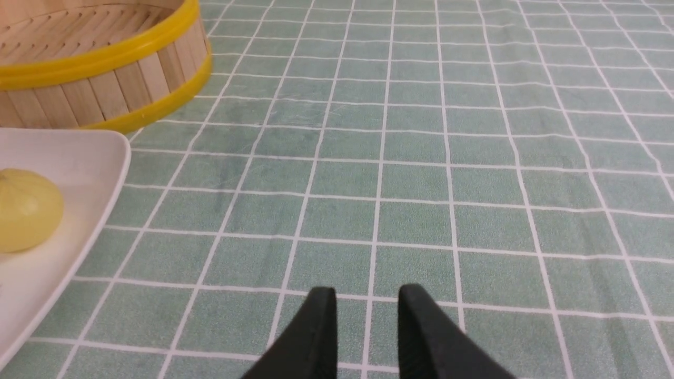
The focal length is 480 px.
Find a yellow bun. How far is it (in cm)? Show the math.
Location: (31, 196)
Edges: (32, 171), (32, 247)
Size in the image = 247 − 171 = 76 px
True size ≈ 4.5 cm
Distance from the camera = focal length × true size ÷ size in the image = 480 × 4.5 ÷ 76 = 28.4 cm
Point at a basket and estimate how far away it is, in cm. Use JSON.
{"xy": [106, 58], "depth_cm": 34.3}
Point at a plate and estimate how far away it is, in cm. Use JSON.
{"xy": [80, 158], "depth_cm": 33.4}
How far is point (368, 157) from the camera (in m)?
0.352
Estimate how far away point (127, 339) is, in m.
0.244
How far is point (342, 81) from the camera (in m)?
0.436
